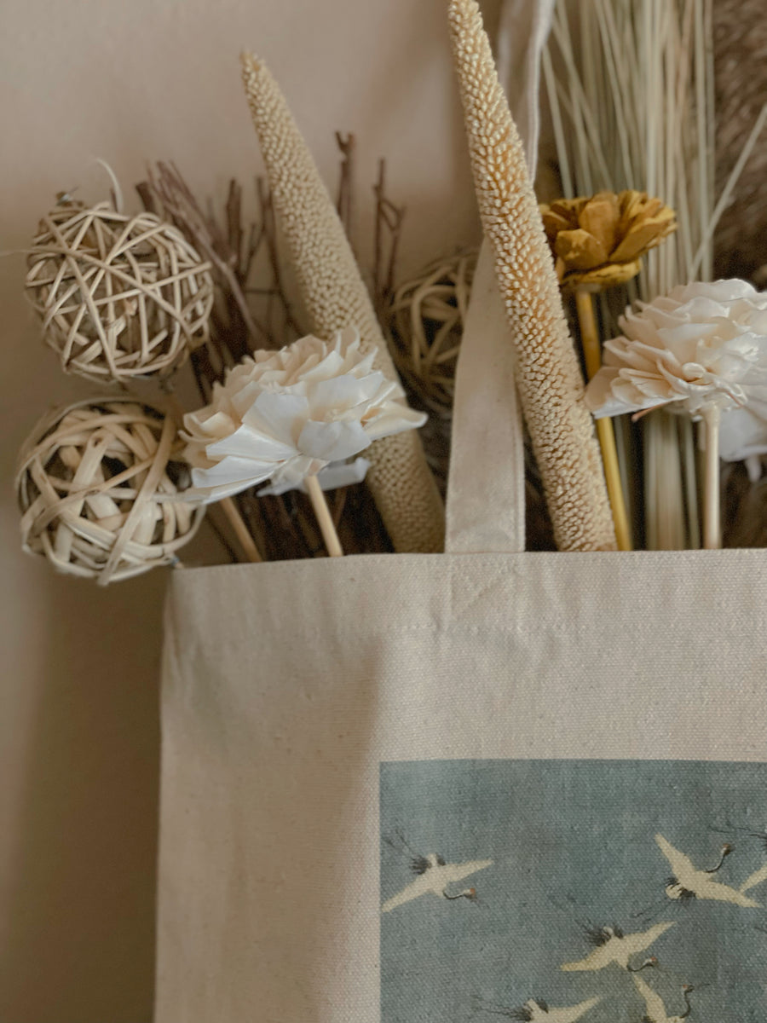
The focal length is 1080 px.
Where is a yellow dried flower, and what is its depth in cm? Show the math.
Position in the image: (604, 236)
Endpoints: (553, 252), (673, 213)
Size in pixels = √((673 - 553)² + (252 - 213)²) = 126 px
Actual size ≈ 4.3 cm
Distance from the camera = focal length · actual size / size in pixels = 1080 · 4.3 / 126 = 36.9 cm
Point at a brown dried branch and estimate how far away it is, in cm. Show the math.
Position in the image: (382, 234)
Endpoints: (379, 313), (385, 162)
Size in pixels = √((385 - 379)² + (313 - 162)²) = 151 px
Actual size ≈ 6.4 cm
Distance from the camera = focal length · actual size / size in pixels = 1080 · 6.4 / 151 = 45.8 cm
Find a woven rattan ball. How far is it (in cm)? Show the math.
Position in the image: (104, 490)
Endpoints: (76, 404), (133, 574)
Size in pixels = √((133 - 76)² + (574 - 404)²) = 179 px
Actual size ≈ 6.2 cm
Distance from the camera = focal length · actual size / size in pixels = 1080 · 6.2 / 179 = 37.4 cm
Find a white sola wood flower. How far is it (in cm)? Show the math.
Position in the image: (292, 415)
Endpoints: (186, 456), (393, 380)
Size in pixels = √((393 - 186)² + (456 - 380)²) = 221 px
Actual size ≈ 7.0 cm
Distance from the camera = focal length · actual size / size in pixels = 1080 · 7.0 / 221 = 34.2 cm
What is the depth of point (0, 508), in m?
0.476
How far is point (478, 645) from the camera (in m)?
0.363
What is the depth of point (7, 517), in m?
0.478
